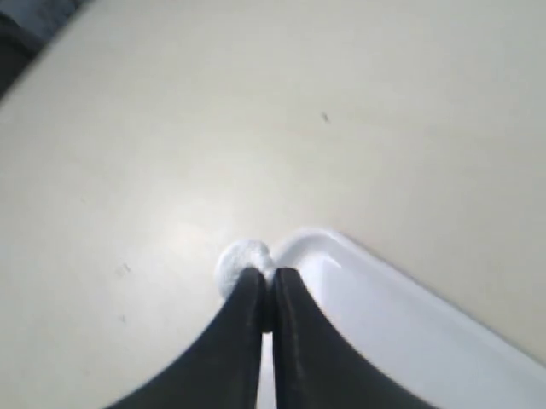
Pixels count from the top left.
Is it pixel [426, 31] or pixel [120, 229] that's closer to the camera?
Of the two, pixel [426, 31] and pixel [120, 229], the one nearest the camera is pixel [426, 31].
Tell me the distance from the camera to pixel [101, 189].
The distance from the camera to pixel [101, 189] comes out to 20.5 in.
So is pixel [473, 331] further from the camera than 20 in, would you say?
no
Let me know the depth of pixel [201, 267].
The distance from the camera to pixel [201, 267] is 14.8 in.
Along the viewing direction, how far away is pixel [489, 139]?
The camera is separated from pixel [489, 139] by 12.0 in.
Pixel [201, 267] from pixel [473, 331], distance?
Pixel [201, 267] and pixel [473, 331] are 8.8 in apart.
